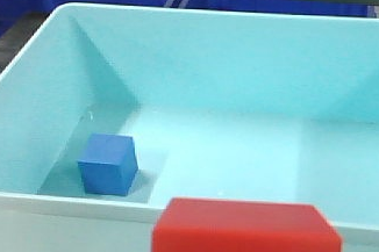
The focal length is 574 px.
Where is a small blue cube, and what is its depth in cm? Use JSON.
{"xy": [106, 165], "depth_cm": 43.4}
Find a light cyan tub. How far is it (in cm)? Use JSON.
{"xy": [259, 163], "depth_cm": 48.3}
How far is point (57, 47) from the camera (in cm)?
48.2
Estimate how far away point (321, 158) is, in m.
0.49
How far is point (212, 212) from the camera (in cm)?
10.7
